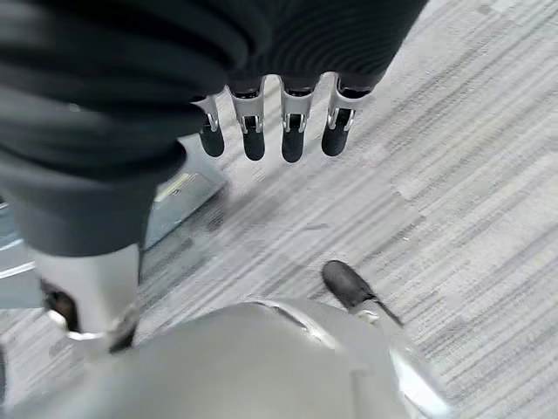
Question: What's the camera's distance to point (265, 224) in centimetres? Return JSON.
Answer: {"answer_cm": 66.2}

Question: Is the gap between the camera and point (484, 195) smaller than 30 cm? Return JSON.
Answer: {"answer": false}

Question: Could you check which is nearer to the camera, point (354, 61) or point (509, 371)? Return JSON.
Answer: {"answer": "point (354, 61)"}

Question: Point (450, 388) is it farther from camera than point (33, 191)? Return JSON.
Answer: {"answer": true}

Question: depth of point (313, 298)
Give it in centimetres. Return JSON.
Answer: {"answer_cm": 60.1}

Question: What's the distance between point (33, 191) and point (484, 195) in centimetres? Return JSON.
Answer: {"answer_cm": 71.4}

